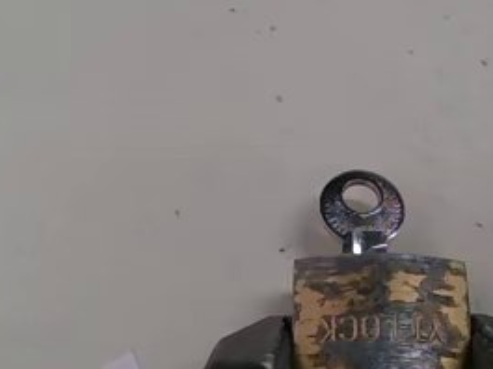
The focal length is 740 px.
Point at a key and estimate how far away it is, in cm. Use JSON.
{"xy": [361, 211], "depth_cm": 10.2}
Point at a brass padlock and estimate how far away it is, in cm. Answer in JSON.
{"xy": [380, 336], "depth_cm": 9.0}
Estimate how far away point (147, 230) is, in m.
0.115
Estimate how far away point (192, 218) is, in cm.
11.6
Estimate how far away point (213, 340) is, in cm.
10.8
